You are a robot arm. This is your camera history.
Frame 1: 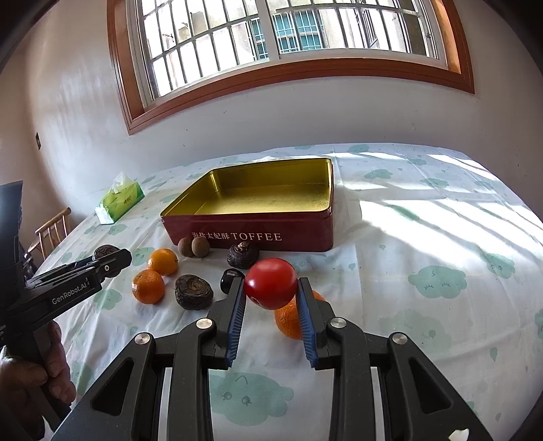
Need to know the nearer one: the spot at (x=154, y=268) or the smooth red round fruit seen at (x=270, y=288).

the smooth red round fruit seen at (x=270, y=288)

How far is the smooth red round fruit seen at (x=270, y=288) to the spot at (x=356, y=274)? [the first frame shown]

117 mm

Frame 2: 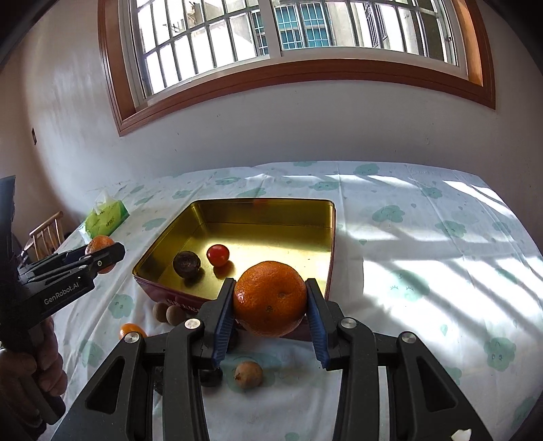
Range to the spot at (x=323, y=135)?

570 mm

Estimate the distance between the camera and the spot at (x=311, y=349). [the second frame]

171 mm

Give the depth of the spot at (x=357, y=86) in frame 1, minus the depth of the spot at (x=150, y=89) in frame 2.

-240 mm

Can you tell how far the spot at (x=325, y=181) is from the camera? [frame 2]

423 mm

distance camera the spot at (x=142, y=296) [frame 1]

189 mm

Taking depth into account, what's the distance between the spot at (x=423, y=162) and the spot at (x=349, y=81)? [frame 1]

360 mm

